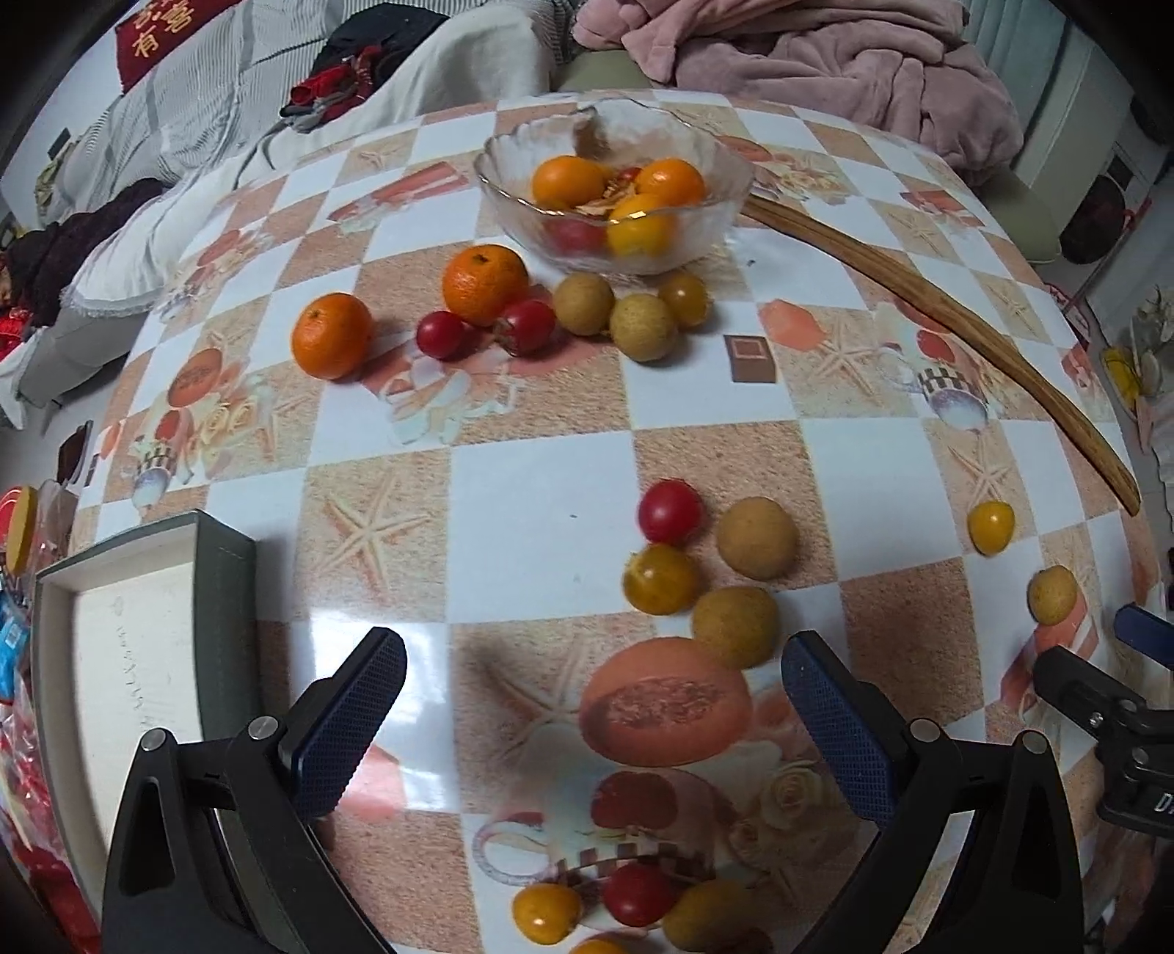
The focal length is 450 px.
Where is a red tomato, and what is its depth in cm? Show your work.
Position in the image: (670, 511)
Opposite edges: (646, 536), (693, 488)
Apparent span = √((693 − 646)² + (536 − 488)²) = 67 px
Physical span ≈ 2.0 cm
Distance = focal length × physical span ÷ apparent span = 450 × 2.0 ÷ 67 = 13.4 cm
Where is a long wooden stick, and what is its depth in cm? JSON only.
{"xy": [776, 216], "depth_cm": 19.9}
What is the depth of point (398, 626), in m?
0.14
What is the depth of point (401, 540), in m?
0.15
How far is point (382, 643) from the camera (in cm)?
9.4
